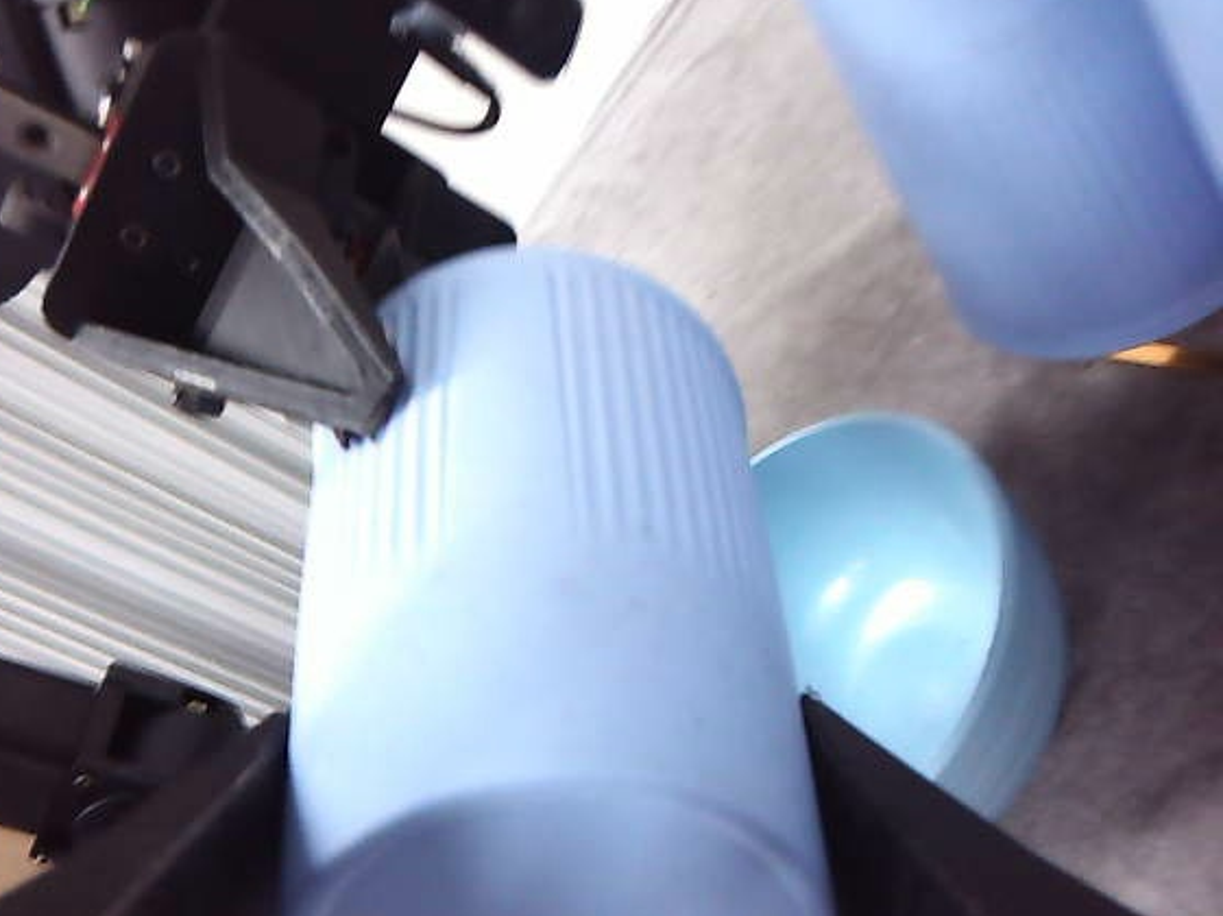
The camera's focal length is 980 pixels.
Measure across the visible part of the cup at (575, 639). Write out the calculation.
Actual size: about 5.4 cm
Endpoints: (297, 639), (785, 639)
Size in the image = 785 - 297 = 488 px
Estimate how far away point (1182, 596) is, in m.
0.22
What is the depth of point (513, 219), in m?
0.79
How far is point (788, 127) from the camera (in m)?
0.49
